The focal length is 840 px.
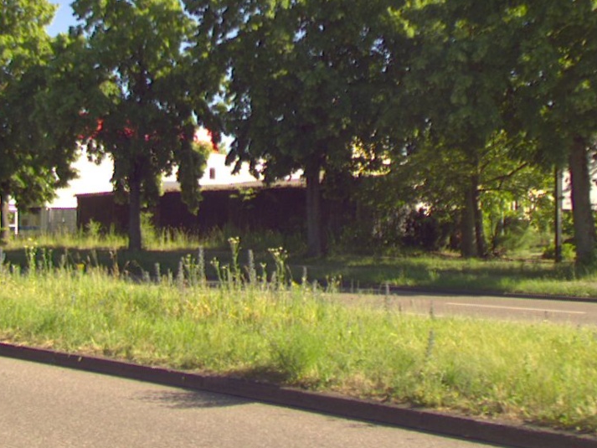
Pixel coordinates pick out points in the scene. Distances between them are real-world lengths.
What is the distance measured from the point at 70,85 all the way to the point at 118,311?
25317mm

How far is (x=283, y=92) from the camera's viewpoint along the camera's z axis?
96.2 feet

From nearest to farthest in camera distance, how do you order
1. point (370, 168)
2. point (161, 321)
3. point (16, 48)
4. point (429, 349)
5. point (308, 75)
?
1. point (429, 349)
2. point (161, 321)
3. point (308, 75)
4. point (370, 168)
5. point (16, 48)

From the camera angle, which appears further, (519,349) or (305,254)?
(305,254)

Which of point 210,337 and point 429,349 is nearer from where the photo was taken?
point 429,349

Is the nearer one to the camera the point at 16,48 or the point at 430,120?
the point at 430,120

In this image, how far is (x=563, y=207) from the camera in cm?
3143

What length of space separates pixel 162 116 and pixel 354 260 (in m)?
10.1

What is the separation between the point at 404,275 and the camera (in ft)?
94.4

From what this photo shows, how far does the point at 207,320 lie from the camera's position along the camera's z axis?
9.87 metres

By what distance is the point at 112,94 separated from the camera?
3609 centimetres

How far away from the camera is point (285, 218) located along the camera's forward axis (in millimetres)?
43475

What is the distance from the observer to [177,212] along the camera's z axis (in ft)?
157

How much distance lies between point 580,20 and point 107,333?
717 inches

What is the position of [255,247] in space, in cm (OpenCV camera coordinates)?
(-208, 106, 3973)

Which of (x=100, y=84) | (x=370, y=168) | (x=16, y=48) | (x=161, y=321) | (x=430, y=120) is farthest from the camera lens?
(x=16, y=48)

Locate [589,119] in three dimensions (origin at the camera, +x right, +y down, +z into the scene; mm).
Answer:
(7752, -2760, 23608)

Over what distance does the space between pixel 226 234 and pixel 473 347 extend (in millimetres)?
31239

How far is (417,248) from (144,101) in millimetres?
13994

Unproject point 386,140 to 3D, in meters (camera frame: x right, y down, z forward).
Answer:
(2.63, -2.50, 26.18)

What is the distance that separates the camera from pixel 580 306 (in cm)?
2121

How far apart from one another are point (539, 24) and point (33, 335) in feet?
62.6

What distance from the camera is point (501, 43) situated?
2517 cm
